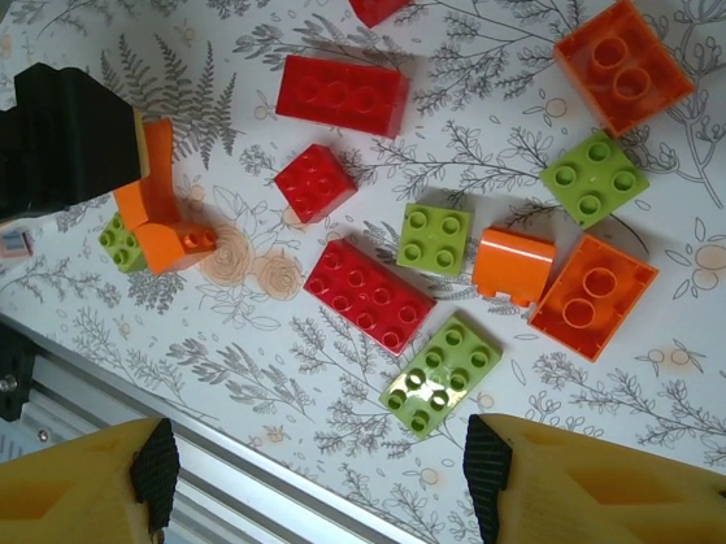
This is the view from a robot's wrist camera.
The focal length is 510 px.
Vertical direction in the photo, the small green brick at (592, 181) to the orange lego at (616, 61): up.
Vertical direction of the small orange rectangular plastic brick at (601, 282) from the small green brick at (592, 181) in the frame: down
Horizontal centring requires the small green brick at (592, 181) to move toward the left.
